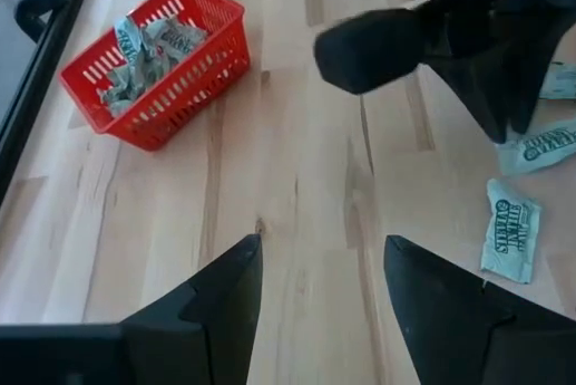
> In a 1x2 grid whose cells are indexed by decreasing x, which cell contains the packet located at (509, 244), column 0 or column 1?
Column 0
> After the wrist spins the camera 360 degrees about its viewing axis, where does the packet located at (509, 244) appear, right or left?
Right
